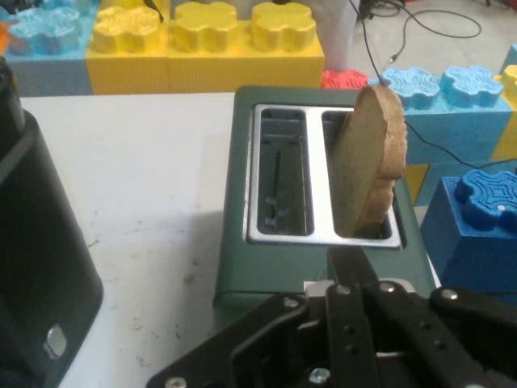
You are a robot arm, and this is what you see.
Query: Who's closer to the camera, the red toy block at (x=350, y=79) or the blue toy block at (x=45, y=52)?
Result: The blue toy block
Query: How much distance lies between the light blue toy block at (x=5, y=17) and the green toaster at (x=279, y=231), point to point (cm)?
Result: 83.0cm
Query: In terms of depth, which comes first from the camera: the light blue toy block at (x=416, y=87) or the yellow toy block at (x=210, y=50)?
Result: The yellow toy block
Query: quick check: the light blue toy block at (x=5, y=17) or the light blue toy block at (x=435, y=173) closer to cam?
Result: The light blue toy block at (x=5, y=17)
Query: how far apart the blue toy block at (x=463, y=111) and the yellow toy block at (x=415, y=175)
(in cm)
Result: 20.0cm
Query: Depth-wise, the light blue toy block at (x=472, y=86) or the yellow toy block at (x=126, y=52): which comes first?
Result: The yellow toy block
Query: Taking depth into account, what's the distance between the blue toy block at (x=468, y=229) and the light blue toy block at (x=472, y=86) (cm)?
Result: 39.8cm
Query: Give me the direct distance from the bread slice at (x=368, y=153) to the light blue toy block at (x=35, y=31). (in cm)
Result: 79.5cm
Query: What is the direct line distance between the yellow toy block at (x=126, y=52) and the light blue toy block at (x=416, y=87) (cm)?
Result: 62.4cm
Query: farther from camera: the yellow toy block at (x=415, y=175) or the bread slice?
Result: The yellow toy block
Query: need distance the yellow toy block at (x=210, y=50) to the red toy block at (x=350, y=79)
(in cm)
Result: 34.9cm
